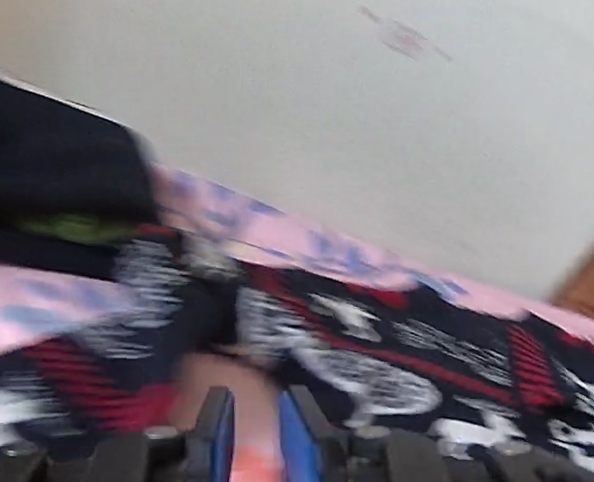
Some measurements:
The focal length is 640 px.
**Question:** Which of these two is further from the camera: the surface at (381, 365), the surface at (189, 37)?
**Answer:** The surface at (189, 37).

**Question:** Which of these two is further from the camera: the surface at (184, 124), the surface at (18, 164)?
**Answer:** The surface at (184, 124).

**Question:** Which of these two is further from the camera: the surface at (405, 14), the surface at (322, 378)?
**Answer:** The surface at (405, 14).

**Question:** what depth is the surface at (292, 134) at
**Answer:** Approximately 604 millimeters.

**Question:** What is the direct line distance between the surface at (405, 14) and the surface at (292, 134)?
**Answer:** Approximately 157 millimeters.

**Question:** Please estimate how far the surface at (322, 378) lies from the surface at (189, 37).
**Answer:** Approximately 357 millimeters.

